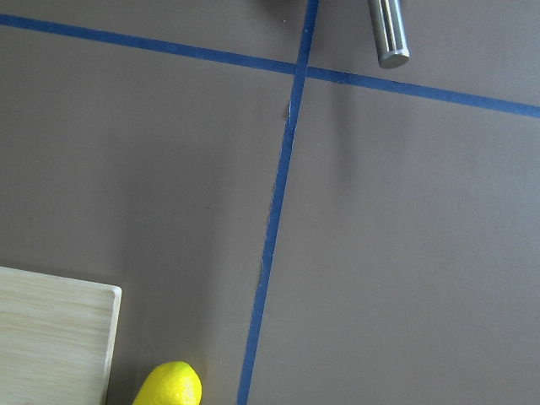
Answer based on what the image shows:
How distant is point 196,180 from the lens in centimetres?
36.4

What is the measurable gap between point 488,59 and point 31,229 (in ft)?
1.49

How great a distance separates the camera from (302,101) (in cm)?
36.2

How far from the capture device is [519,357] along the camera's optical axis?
368 mm

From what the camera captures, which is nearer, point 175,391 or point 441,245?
point 175,391

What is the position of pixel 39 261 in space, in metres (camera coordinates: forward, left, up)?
(0.365, 0.217, -0.056)

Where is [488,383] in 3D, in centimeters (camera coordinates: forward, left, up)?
(36.8, -20.6, -17.3)

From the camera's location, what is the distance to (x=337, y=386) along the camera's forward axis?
0.37m

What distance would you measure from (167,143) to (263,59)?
11.9 centimetres

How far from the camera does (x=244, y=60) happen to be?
36.1 cm

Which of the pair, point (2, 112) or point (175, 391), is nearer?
point (175, 391)

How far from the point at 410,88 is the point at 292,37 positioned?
11.9 cm

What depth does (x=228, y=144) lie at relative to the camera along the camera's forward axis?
0.36 m

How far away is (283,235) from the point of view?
36.5cm

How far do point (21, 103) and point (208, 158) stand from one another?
0.596 ft

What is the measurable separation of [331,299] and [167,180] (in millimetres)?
189

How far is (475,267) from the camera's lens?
36.6 centimetres

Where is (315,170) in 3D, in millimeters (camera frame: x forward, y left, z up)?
(364, -41, 28)

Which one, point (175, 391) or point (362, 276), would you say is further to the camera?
point (362, 276)

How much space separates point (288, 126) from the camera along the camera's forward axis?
1.190 ft

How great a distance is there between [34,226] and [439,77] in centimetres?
40.2
